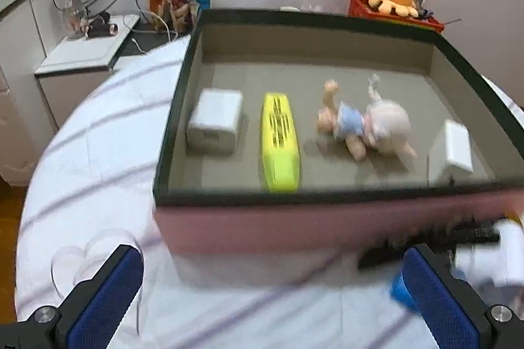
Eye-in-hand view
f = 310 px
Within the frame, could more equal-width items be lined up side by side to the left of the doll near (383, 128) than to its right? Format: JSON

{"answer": "yes"}

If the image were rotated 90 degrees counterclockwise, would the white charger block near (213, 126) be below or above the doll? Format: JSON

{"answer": "below"}

